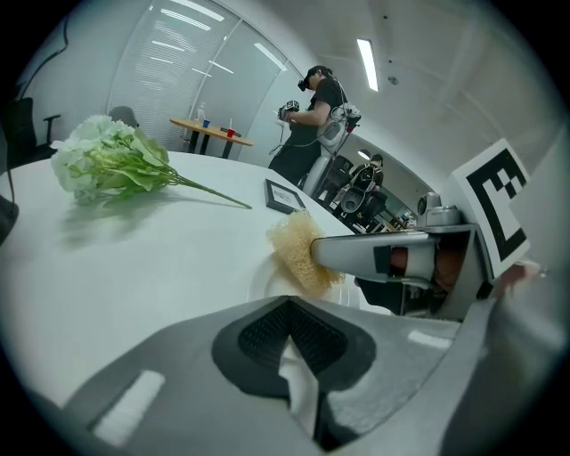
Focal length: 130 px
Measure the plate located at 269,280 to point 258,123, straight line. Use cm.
Approximately 284cm
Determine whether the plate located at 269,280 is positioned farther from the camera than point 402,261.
Yes
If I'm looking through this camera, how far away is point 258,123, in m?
Approximately 2.07m
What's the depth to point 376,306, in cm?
Approximately 19cm
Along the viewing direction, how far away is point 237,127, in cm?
Approximately 187cm
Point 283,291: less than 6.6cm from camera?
No
